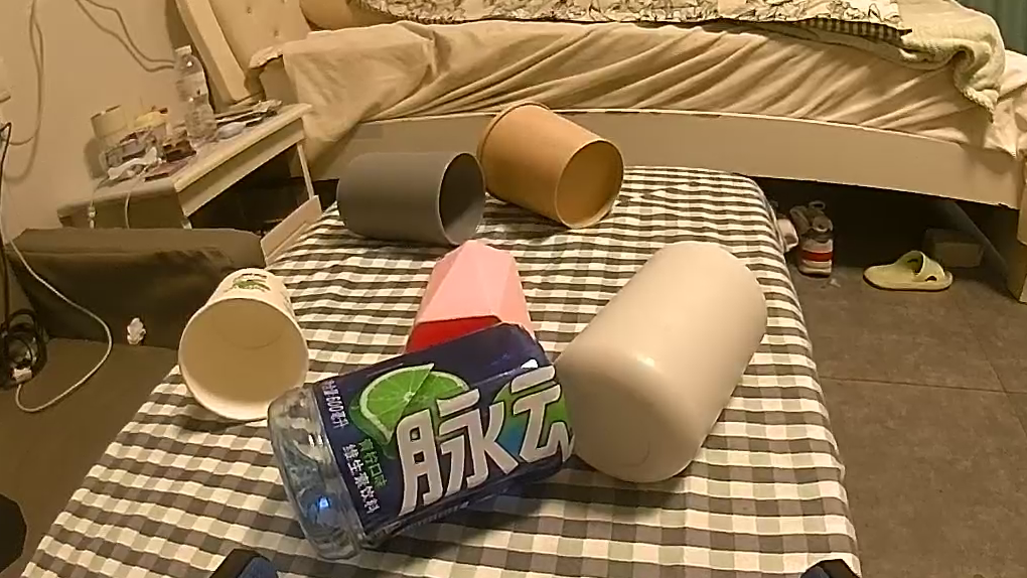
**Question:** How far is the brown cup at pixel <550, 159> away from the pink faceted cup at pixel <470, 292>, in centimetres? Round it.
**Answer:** 19 cm

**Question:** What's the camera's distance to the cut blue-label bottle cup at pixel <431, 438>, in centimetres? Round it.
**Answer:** 22 cm

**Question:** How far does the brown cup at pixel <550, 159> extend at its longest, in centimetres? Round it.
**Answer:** 12 cm

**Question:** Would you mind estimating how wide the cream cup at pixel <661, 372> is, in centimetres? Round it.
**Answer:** 7 cm

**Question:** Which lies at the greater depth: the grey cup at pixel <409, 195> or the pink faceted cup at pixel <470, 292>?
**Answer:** the grey cup

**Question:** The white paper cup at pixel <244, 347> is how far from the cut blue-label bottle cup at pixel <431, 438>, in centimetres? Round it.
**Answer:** 15 cm

